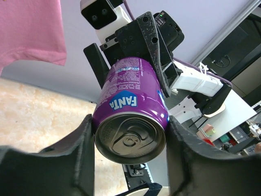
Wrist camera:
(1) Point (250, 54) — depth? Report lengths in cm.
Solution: 368.1 centimetres.
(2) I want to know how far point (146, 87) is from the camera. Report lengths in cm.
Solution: 13.4 centimetres.
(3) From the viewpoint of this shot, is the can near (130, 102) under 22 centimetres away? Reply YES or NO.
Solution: YES.
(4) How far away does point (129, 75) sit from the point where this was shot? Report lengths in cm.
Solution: 14.7 centimetres.
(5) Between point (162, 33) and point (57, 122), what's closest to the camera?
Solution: Point (162, 33).
